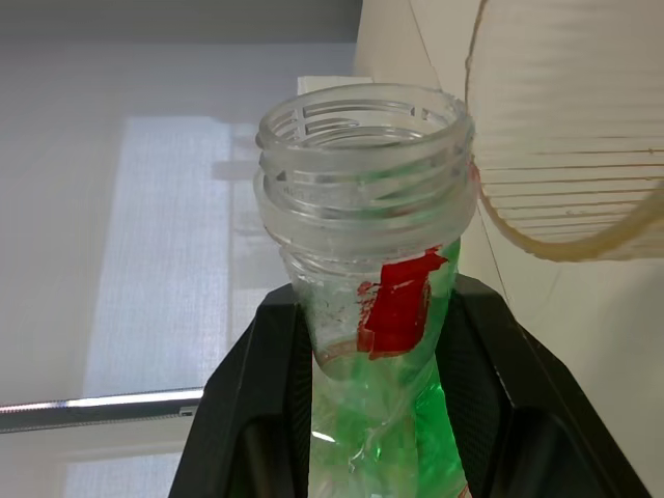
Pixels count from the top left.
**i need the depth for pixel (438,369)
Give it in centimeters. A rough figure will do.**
roughly 8cm

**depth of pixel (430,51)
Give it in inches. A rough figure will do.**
roughly 16in

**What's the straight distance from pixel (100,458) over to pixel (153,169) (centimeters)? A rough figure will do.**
roughly 57cm

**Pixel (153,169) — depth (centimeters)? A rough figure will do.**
roughly 90cm

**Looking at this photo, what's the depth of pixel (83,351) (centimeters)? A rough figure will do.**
roughly 73cm

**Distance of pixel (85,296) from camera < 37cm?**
no

